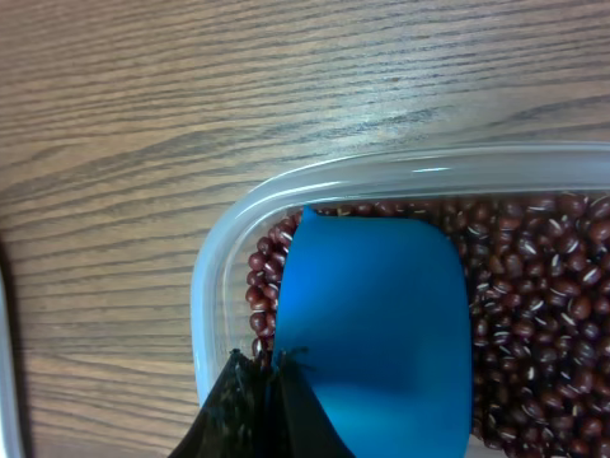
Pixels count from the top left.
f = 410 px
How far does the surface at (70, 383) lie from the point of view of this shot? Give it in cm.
23.0cm
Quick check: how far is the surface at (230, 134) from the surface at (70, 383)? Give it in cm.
17.3cm
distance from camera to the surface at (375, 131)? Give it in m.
0.183m
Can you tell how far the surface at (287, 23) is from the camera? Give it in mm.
184mm
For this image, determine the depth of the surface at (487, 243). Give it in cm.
14.5cm
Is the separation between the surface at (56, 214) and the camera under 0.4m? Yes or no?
yes
